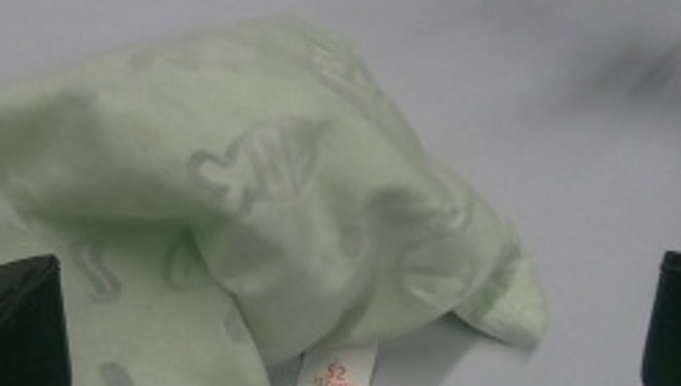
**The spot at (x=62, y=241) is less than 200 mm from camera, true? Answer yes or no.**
yes

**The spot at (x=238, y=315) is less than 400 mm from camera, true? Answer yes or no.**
yes

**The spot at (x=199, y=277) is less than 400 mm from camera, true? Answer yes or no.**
yes

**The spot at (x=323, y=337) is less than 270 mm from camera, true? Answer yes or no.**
yes

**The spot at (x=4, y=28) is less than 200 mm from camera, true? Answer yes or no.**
no

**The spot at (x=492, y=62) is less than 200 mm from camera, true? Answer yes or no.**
no

